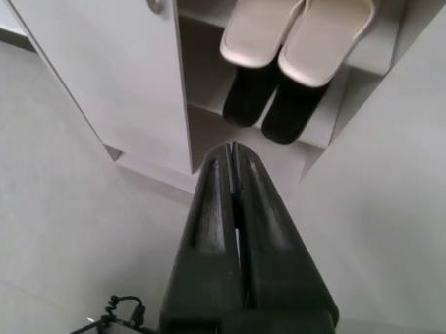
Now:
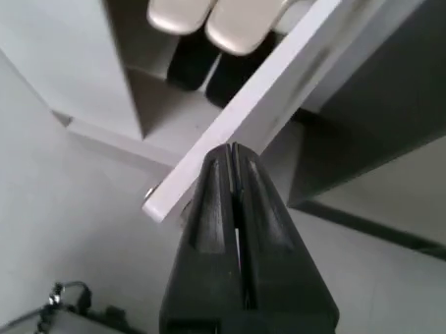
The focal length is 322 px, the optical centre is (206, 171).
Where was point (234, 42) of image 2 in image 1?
[307, 75]
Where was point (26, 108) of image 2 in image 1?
[80, 142]
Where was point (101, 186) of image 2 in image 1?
[145, 219]
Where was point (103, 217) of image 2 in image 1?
[145, 251]
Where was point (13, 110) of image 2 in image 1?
[68, 143]
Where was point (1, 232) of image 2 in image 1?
[45, 260]
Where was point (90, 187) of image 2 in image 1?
[135, 220]
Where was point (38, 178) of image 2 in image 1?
[86, 208]
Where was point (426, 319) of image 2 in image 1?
out of view
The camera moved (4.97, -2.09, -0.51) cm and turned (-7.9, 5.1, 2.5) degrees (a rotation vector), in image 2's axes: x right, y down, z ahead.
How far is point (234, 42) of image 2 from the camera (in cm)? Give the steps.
Match in image 1: (307, 75)
Lens distortion: small
Corrected for the turn = (307, 75) rotated by (7.9, -5.1, -2.5) degrees = (275, 23)
Shift in x = 275 - 234 = 41 px
Pixels from centre = 275 - 206 = 69 px
Depth = (focal length * move right - pixels from centre * move ahead) / shift = (322 * 4.97 - 69 * (-0.51)) / 41 = (1600.34 - (-35.19)) / 41 = 1635.53 / 41 = 39.9 cm
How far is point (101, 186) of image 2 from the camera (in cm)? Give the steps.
Match in image 1: (145, 219)
Lens distortion: small
Corrected for the turn = (145, 219) rotated by (7.9, -5.1, -2.5) degrees = (117, 178)
Shift in x = 117 - 101 = 16 px
Pixels from centre = 117 - 206 = -89 px
Depth = (focal length * move right - pixels from centre * move ahead) / shift = (322 * 4.97 - (-89) * (-0.51)) / 16 = (1600.34 - 45.39) / 16 = 1554.95 / 16 = 97.2 cm
